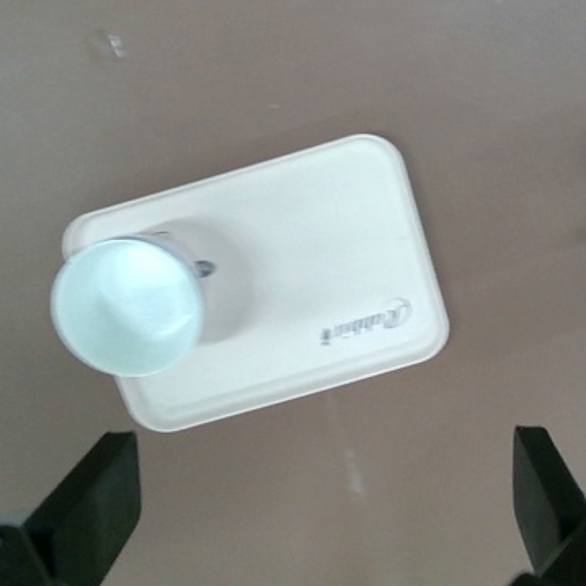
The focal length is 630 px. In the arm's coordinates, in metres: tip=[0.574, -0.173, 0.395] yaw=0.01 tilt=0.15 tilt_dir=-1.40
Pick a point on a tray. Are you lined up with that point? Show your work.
Tray: at (332, 244)
Spot straight below the gripper: (345, 164)
Offset right in the picture ≈ -0.014 m
Offset up in the picture ≈ -0.072 m
Picture right, in the arm's axes = (cos(yaw), sin(yaw)) = (cos(0.01), sin(0.01)) = (1.000, 0.010)
Picture up, in the arm's axes = (-sin(yaw), cos(yaw)) = (-0.010, 1.000)
Move = offset right × picture right + offset up × picture up = -0.014 × (1.000, 0.010) + (-0.072) × (-0.010, 1.000) = (-0.013, -0.072) m
Target = tip + move = (0.574, -0.173) + (-0.013, -0.072) = (0.561, -0.245) m
Length of the move = √((-0.013)² + (-0.072)²) = 0.073 m
Lined up (within 0.02 m)? 0.073 ≥ 0.02, so no
